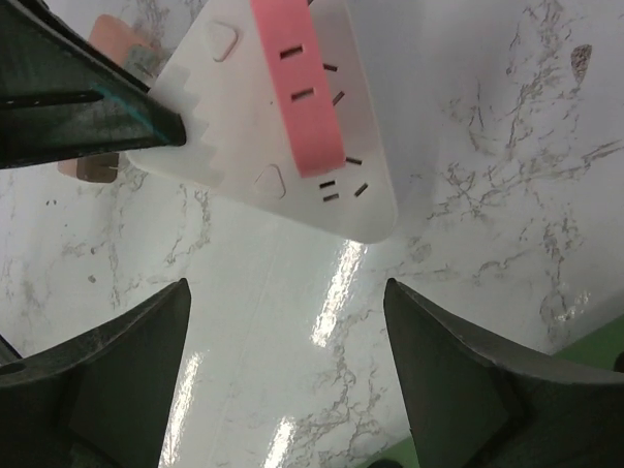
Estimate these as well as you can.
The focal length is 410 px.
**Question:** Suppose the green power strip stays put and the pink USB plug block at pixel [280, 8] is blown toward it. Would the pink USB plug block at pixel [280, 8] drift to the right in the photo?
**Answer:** Yes.

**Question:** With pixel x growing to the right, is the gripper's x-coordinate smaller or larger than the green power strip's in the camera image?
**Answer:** Smaller.

